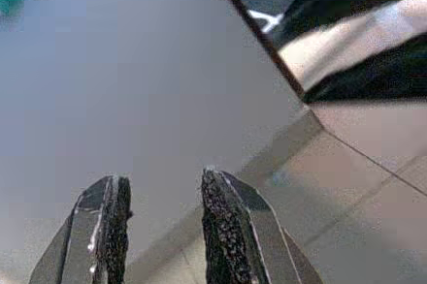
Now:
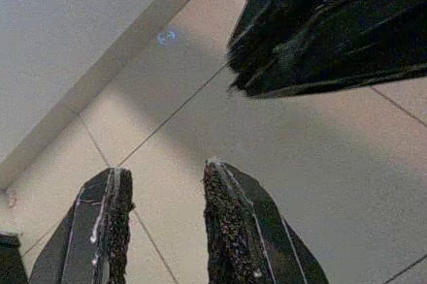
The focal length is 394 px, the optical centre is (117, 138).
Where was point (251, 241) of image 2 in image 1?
on the gripper
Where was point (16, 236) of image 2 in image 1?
out of view
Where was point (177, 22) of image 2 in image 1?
[288, 176]
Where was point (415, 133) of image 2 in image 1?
out of view
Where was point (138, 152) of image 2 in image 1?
out of view
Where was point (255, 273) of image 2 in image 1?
on the gripper
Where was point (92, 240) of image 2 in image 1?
on the gripper
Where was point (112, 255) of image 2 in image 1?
on the gripper
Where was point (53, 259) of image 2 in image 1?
on the gripper
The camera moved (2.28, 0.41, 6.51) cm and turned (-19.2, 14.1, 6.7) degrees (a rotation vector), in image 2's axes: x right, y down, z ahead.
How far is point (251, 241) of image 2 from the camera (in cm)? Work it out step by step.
In image 1: it moves with the camera, so can't triangulate
Depth by eye ~ 7.4 cm
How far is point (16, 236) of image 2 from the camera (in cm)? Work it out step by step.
In image 1: out of view, so can't triangulate
Depth by eye ~ 111.7 cm
